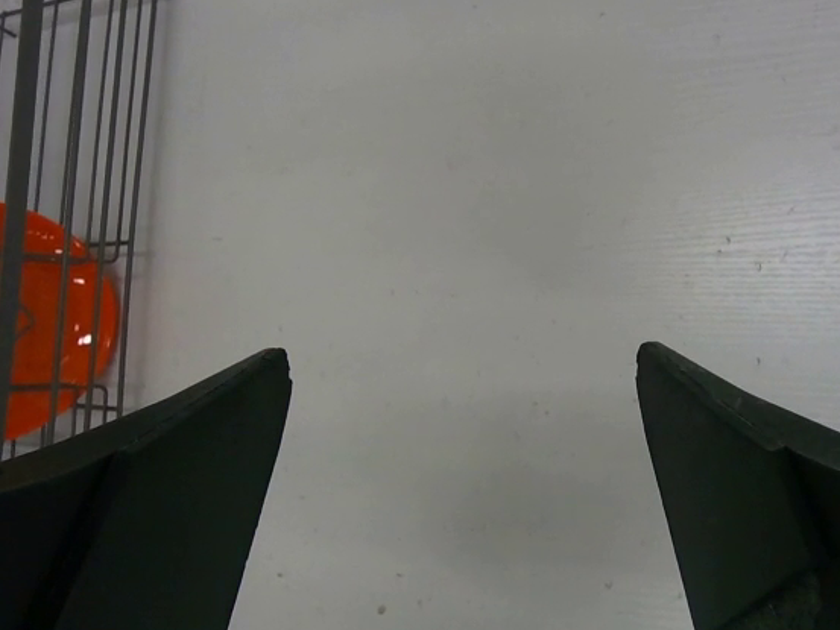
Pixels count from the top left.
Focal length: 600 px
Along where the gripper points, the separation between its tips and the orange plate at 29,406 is 99 mm.
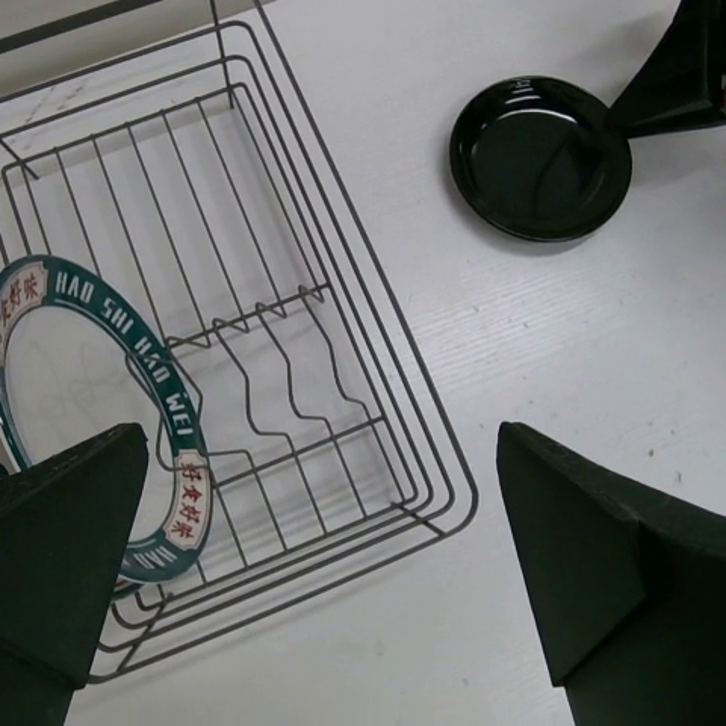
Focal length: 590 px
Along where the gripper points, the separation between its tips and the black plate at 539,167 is 359 mm.
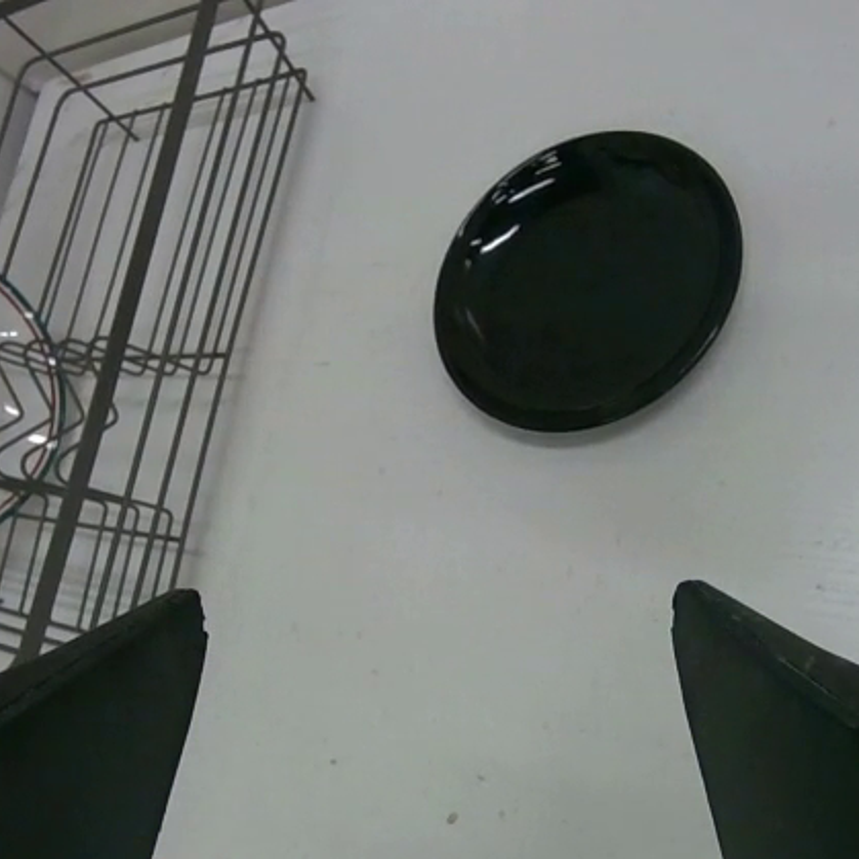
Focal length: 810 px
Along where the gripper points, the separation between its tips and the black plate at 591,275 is 245 mm.
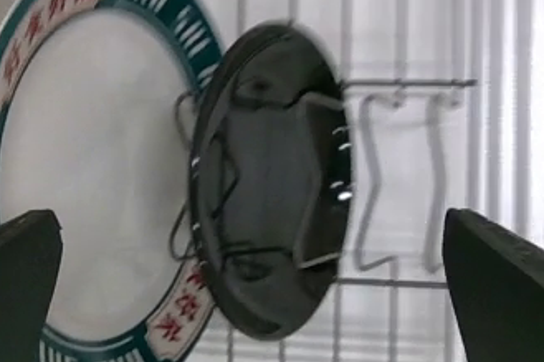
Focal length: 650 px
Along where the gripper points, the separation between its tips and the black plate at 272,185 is 88 mm.
